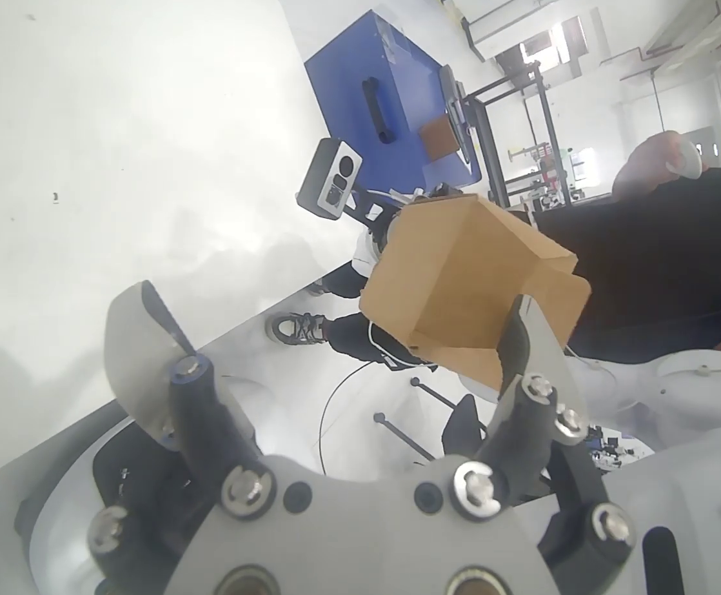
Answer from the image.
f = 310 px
<question>At what distance from the camera does point (196, 262) appear?</question>
<answer>Around 0.41 m</answer>
<question>At what distance from the camera does point (339, 319) appear?</question>
<answer>Around 1.22 m</answer>
<question>At what distance from the camera does point (442, 33) appear?</question>
<answer>Around 3.92 m</answer>
<question>At what distance from the camera does point (342, 44) appear?</question>
<answer>Around 0.65 m</answer>
